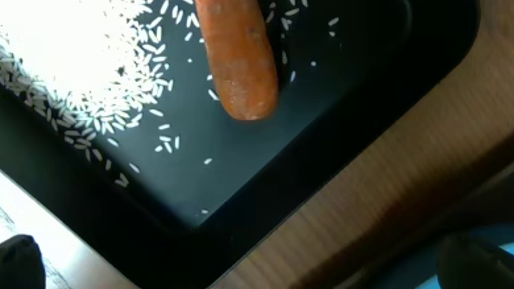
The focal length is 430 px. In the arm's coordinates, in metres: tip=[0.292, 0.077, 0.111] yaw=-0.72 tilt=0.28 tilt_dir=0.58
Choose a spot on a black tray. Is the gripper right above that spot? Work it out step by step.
Black tray: at (169, 243)
Spot straight below the gripper: (218, 128)
Gap right in the picture ≈ -0.024 m
Gap up in the picture ≈ -0.060 m
Picture right, in the arm's axes = (cos(yaw), sin(yaw)) = (cos(-0.72), sin(-0.72)) = (0.752, -0.659)
Picture up, in the arm's axes = (-sin(yaw), cos(yaw)) = (0.659, 0.752)
Move = gap right * picture right + gap up * picture up = -0.024 * (0.752, -0.659) + (-0.060) * (0.659, 0.752) = (-0.058, -0.029) m
Goal = tip + move = (0.292, 0.077) + (-0.058, -0.029) = (0.234, 0.048) m
Length of the move = sqrt((-0.058)^2 + (-0.029)^2) = 0.065 m
Lined up (within 0.02 m)? 0.065 >= 0.02, so no
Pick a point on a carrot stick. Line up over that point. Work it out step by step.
Carrot stick: at (232, 27)
Spot straight below the gripper: (218, 128)
Gap right in the picture ≈ 0.005 m
Gap up in the picture ≈ 0.049 m
Picture right, in the arm's axes = (cos(yaw), sin(yaw)) = (cos(-0.72), sin(-0.72)) = (0.752, -0.659)
Picture up, in the arm's axes = (-sin(yaw), cos(yaw)) = (0.659, 0.752)
Move = gap right * picture right + gap up * picture up = 0.005 * (0.752, -0.659) + 0.049 * (0.659, 0.752) = (0.036, 0.034) m
Goal = tip + move = (0.292, 0.077) + (0.036, 0.034) = (0.328, 0.111) m
Length of the move = sqrt(0.036^2 + 0.034^2) = 0.050 m
Lined up already (within 0.02 m)? 0.050 >= 0.02, so no
